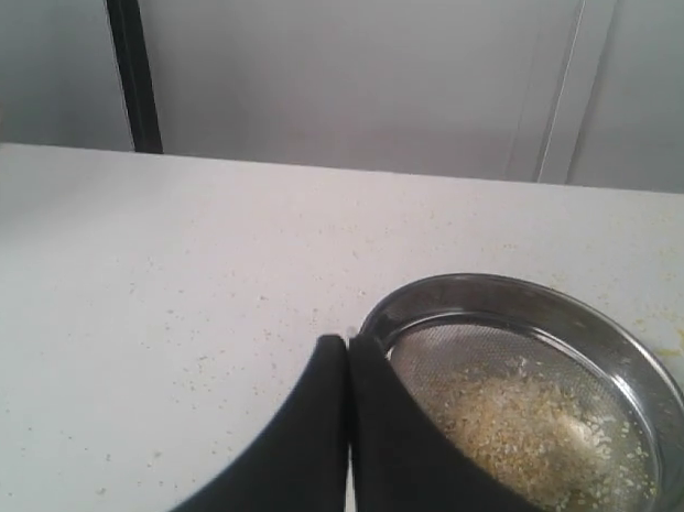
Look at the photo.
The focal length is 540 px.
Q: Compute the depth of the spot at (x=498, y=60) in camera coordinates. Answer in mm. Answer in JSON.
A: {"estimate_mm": 885}
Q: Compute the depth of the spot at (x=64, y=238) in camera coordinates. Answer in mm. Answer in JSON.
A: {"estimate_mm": 552}
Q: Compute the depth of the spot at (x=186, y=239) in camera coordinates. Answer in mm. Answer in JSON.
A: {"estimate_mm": 558}
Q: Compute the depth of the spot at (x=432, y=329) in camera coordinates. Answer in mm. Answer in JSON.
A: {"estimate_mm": 429}
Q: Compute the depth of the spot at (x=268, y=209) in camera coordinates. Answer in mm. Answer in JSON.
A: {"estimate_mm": 613}
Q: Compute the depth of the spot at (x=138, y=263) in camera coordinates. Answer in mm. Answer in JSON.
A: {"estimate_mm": 522}
